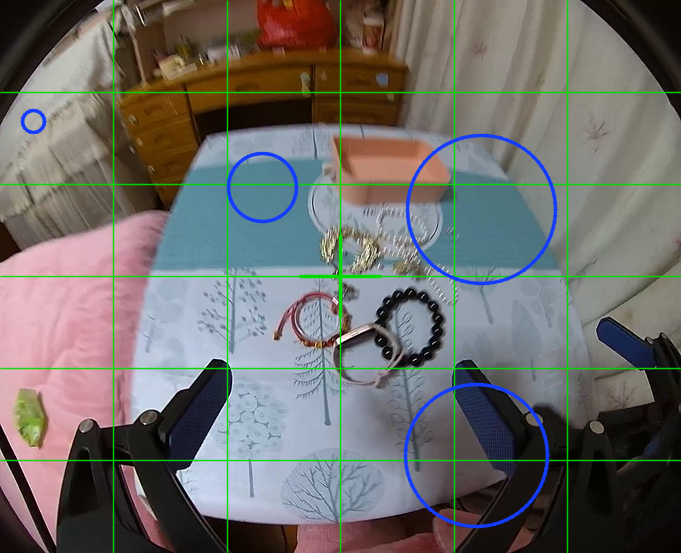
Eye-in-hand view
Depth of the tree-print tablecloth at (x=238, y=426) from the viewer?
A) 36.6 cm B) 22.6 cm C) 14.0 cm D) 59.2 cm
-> B
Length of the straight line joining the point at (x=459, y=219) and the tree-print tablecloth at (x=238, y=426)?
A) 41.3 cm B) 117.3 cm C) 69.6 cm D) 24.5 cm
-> A
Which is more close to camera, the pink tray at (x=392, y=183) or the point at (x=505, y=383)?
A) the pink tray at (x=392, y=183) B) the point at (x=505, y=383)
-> B
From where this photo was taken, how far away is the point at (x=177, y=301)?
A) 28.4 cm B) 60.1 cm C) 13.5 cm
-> A
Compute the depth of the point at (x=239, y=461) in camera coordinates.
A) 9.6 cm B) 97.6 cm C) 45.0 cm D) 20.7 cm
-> D
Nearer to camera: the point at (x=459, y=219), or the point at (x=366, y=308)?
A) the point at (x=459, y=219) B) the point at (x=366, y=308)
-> B
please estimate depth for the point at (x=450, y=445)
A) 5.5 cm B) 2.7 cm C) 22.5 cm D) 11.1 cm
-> C
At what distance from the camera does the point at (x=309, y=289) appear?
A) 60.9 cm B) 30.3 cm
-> B
